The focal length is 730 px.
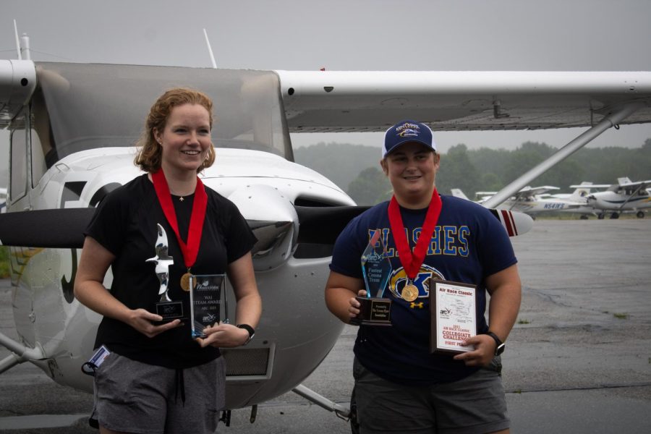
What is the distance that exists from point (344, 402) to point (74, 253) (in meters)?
2.84

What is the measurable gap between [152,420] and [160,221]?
1.96 ft

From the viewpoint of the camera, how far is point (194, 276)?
7.20ft

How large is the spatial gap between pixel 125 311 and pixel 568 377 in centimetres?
487

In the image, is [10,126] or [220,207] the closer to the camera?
[220,207]

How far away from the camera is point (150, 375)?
219 cm

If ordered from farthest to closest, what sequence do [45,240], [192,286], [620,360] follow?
1. [620,360]
2. [45,240]
3. [192,286]

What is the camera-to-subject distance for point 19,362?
180 inches

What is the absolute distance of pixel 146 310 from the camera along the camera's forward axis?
2.17m

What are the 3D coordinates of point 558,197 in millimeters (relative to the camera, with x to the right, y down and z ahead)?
(20455, -1744, 64000)

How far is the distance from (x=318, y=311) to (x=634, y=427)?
2.62 meters

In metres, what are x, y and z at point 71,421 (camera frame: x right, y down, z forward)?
(-1.78, 1.43, 5.12)

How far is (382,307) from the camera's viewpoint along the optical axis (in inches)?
92.0

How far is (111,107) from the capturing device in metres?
3.93

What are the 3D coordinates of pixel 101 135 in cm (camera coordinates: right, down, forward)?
(-118, -43, 385)

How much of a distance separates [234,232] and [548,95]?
4715mm

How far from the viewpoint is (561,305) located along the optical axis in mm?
10203

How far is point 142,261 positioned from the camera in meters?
2.20

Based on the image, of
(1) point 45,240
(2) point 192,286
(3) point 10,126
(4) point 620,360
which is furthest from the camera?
(4) point 620,360

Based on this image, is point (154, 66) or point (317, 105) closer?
point (154, 66)

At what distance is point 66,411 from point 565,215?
7274 centimetres

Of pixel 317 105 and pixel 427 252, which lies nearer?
pixel 427 252

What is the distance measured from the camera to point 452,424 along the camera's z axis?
2371mm
